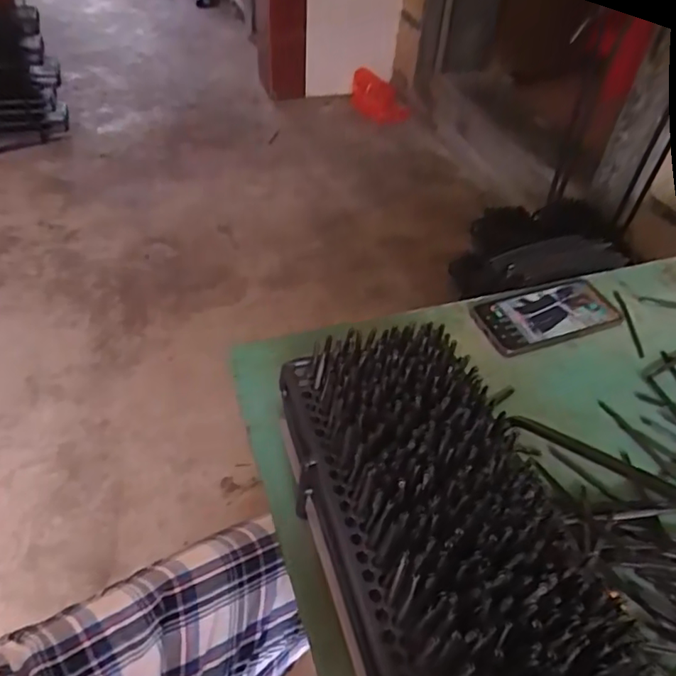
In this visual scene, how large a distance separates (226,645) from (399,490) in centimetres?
24.3

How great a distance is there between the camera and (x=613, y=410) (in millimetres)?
561

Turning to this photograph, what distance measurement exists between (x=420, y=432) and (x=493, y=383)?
8.76 inches

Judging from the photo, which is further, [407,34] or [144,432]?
[407,34]

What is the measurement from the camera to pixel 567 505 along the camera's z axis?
48.0 centimetres

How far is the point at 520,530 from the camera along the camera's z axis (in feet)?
1.08

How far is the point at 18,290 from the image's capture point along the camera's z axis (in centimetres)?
151.4

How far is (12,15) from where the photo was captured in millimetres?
2102

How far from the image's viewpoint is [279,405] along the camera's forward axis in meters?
0.53

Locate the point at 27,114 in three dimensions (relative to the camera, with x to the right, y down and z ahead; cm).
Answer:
(-114.9, -82.6, 211.0)

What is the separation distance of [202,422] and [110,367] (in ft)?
0.90

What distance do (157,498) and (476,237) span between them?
1.03m

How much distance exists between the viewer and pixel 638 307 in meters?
0.68

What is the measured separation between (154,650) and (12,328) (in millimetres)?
1240

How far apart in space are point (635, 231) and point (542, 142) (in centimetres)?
42.6

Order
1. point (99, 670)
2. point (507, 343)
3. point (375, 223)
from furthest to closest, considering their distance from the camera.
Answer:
point (375, 223), point (507, 343), point (99, 670)

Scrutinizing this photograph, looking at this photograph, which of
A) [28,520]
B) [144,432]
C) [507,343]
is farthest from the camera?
[144,432]

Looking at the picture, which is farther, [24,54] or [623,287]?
[24,54]

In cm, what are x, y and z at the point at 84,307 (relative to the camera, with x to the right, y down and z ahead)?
(-69.5, -8.5, 156.7)

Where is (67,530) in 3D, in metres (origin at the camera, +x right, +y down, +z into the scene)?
(-0.509, 0.363, 1.075)

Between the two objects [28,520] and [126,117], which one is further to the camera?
[126,117]

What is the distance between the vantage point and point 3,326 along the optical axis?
56.69 inches

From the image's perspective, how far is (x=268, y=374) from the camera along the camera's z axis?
55.8 cm
